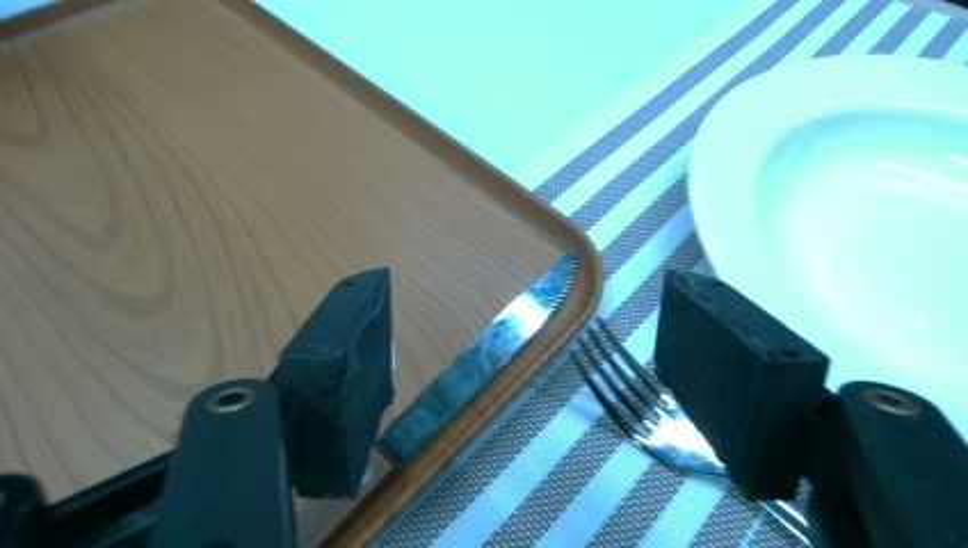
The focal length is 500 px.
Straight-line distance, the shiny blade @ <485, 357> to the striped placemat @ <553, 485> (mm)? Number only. 49
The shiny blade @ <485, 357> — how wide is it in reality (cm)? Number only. 1.4
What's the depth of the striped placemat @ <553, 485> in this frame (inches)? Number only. 6.4
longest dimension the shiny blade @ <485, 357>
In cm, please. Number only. 10.2
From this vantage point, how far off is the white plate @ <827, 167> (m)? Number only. 0.228
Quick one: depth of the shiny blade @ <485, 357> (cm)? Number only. 18.1
